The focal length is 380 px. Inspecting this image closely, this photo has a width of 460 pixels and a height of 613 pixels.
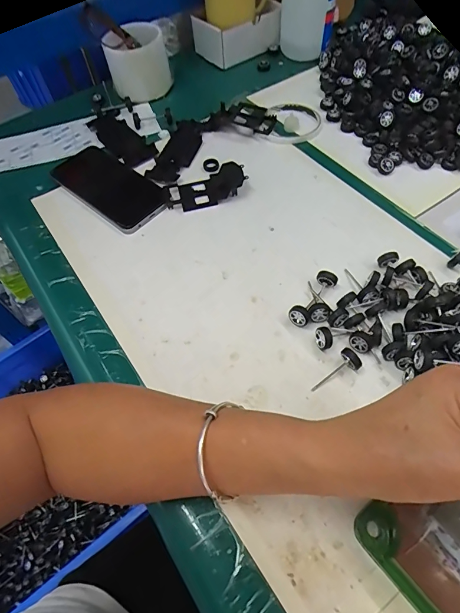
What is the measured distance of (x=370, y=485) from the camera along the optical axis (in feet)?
0.64

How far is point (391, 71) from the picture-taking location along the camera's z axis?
1.627 ft

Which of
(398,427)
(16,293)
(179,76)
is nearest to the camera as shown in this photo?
(398,427)

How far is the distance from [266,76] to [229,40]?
0.254ft

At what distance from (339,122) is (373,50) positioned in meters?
0.12

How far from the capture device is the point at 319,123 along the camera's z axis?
1.706ft

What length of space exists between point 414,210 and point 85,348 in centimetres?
38.0

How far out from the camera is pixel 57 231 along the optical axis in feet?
1.45

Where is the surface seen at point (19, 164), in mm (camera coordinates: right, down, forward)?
(-294, -199, 536)

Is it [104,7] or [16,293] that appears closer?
[104,7]

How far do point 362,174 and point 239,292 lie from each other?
23.1cm

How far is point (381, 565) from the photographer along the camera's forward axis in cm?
25.2

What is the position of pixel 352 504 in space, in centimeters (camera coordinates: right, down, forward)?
(8.8, 14.3, 27.7)

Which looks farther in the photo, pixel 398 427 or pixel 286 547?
pixel 286 547

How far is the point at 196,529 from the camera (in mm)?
276

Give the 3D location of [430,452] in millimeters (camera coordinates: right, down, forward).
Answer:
(97, 70, 184)

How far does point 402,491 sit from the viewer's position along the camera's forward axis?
0.623ft

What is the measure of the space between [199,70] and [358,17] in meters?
0.32

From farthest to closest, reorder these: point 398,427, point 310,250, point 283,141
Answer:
1. point 283,141
2. point 310,250
3. point 398,427

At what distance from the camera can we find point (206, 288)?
0.39 m

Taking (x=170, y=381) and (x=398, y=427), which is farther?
(x=170, y=381)

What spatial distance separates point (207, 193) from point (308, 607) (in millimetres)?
403

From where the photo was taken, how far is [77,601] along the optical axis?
1.305 ft
